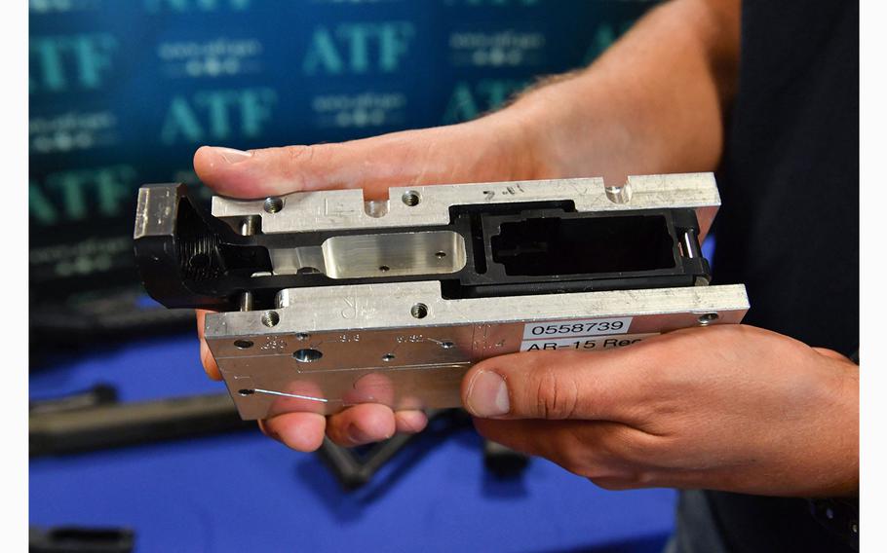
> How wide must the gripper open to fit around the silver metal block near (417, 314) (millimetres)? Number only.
73
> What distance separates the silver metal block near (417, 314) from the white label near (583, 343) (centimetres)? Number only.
6.0
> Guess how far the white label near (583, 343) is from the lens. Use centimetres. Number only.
31.4
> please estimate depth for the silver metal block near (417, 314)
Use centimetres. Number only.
29.5
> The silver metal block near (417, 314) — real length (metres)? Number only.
0.179
